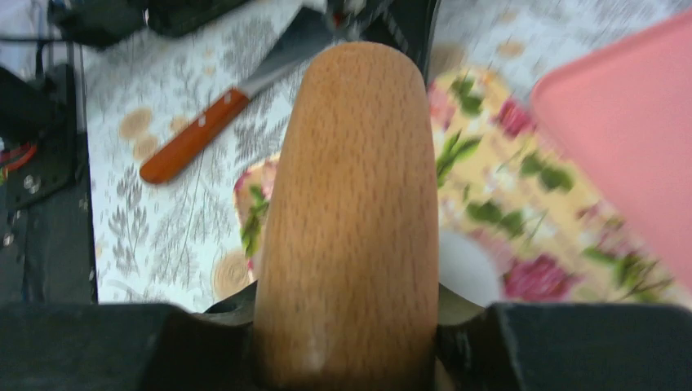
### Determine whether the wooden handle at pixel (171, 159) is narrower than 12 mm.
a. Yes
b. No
b

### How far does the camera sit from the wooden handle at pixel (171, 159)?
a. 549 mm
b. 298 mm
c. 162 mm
b

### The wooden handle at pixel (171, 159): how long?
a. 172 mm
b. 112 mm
b

